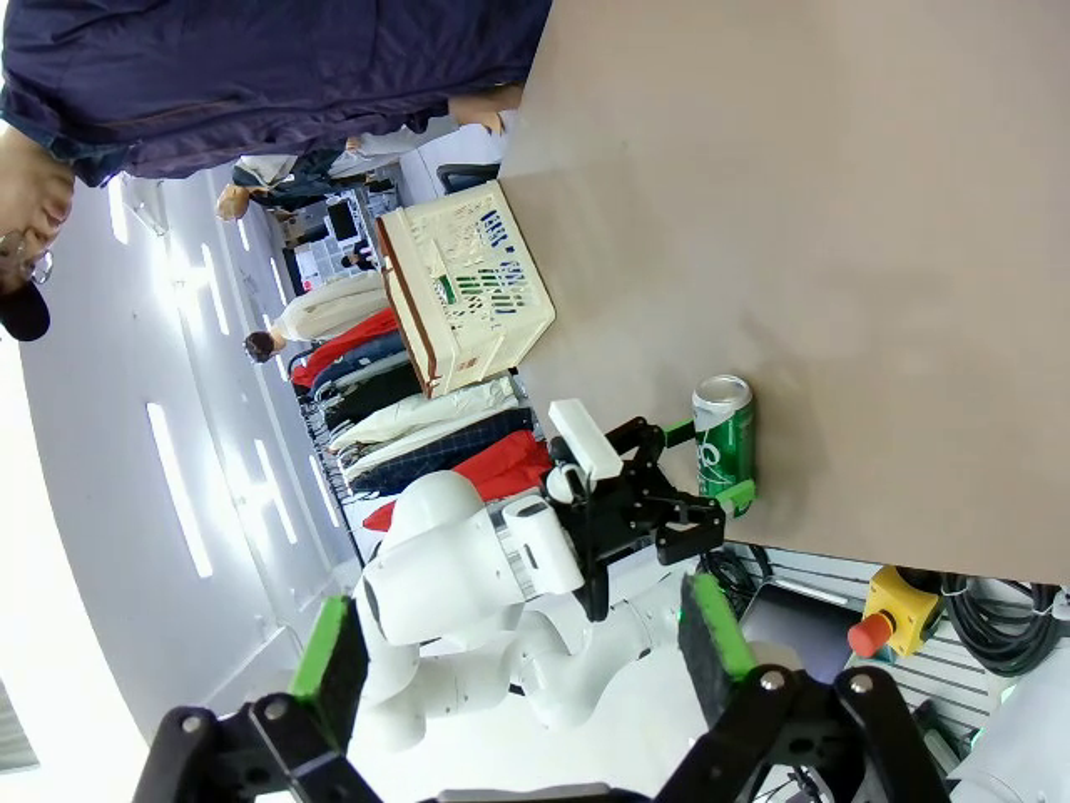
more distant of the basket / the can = the basket
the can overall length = 10.7 cm
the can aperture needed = 5.1 cm
